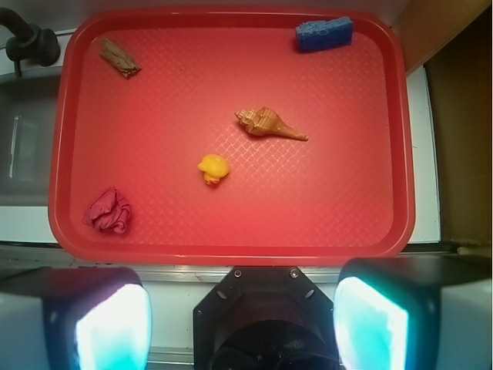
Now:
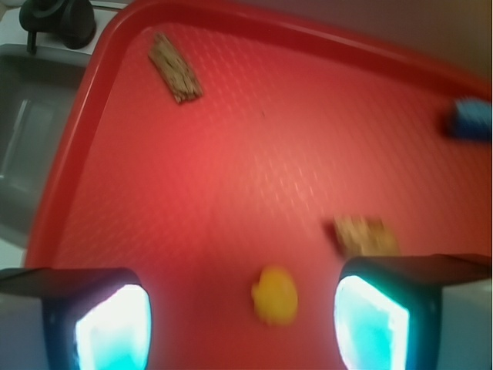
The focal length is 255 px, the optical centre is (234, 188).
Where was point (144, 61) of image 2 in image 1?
[98, 59]
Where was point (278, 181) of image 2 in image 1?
[202, 107]
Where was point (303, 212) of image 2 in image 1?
[222, 121]
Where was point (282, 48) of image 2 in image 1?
[184, 28]
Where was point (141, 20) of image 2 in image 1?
[89, 34]
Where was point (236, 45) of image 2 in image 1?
[155, 34]
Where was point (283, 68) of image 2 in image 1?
[187, 40]
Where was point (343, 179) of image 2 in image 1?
[242, 95]
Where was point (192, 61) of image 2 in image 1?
[129, 51]
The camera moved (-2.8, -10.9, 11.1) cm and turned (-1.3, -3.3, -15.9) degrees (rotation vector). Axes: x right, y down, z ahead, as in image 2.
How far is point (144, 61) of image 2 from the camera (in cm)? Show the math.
Match in image 1: (98, 59)
Lens distortion: too large to triangulate
Depth ≈ 22.2 cm
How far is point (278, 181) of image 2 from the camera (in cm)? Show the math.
Match in image 1: (202, 107)
Lens distortion: small
Corrected for the turn = (202, 107) rotated by (1.3, 3.3, 15.9) degrees = (241, 97)
Disparity in y = 97 - 181 = -84 px
Pixels from centre = 97 - 188 = -91 px
Depth = (focal length × move down - pixels from centre × move ahead) / disparity = (255 × (-10.9) - (-91) × 11.1) / (-84) = (-2779.5 - (-1010.1)) / (-84) = -1769.4 / (-84) = 21.1 cm
